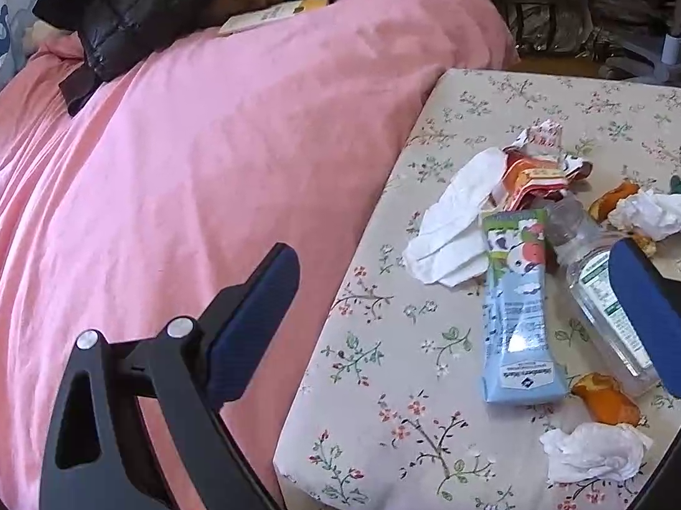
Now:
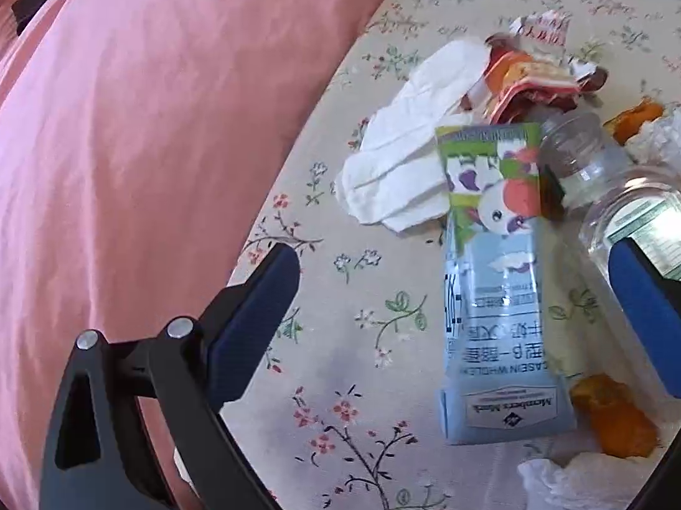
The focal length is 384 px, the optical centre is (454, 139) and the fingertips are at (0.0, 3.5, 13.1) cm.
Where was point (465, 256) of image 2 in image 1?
[499, 286]
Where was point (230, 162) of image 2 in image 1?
[318, 244]
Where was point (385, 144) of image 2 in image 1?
[436, 229]
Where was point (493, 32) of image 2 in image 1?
[507, 143]
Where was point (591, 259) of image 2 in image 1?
[574, 293]
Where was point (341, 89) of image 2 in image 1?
[394, 191]
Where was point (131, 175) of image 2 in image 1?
[241, 252]
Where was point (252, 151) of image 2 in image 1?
[334, 237]
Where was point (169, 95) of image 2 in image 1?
[263, 194]
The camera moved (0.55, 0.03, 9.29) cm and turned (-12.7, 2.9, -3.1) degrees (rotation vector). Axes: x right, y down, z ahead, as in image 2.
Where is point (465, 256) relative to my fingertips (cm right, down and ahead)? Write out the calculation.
Same point in image 1: (499, 286)
Lens distortion: too large to triangulate
Depth ≈ 12.4 cm
Right of the camera = (x − centre x) × depth ÷ focal length = (465 − 454) × 12.4 ÷ 384 = 0.4 cm
Down from the camera = (y − centre y) × depth ÷ focal length = (256 − 139) × 12.4 ÷ 384 = 3.8 cm
Offset = (right, down, depth) − fingertips = (0.4, 3.8, 12.4) − (0.0, 3.5, 13.1) = (0.4, 0.3, -0.7) cm
Would closing now pinch that exact spot? yes
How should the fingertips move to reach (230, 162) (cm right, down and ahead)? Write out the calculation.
Same point in image 1: (318, 244)
Lens distortion: too large to triangulate
Depth ≈ 19.4 cm
Right of the camera ≈ -12.9 cm
Down from the camera ≈ 1.3 cm
Offset = (right, down, depth) − fingertips = (-12.9, 1.3, 19.4) − (0.0, 3.5, 13.1) = (-12.9, -2.2, 6.3) cm
Would closing now pinch that exact spot? no
